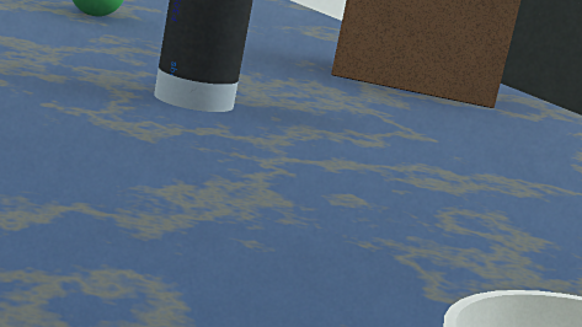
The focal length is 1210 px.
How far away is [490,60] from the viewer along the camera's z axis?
2.578 ft

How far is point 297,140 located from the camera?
61.0cm

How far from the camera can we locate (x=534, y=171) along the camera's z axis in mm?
644

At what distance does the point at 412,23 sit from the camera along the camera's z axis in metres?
0.785

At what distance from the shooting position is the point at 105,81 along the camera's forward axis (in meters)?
0.656

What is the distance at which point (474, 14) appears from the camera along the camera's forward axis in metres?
0.780

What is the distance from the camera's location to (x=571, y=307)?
0.348m

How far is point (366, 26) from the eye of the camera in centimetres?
78.8

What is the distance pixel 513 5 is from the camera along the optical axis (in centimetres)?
77.6
